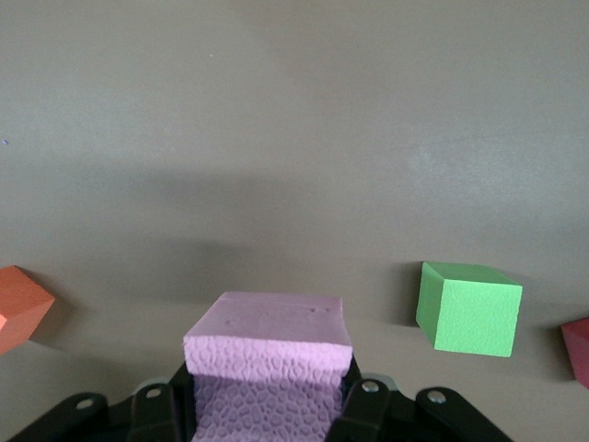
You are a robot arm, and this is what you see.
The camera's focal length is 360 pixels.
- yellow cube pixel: no yellow cube visible
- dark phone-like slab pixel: not in frame
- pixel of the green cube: (469, 308)
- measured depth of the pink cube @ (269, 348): 124 millimeters
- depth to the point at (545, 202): 321 millimeters
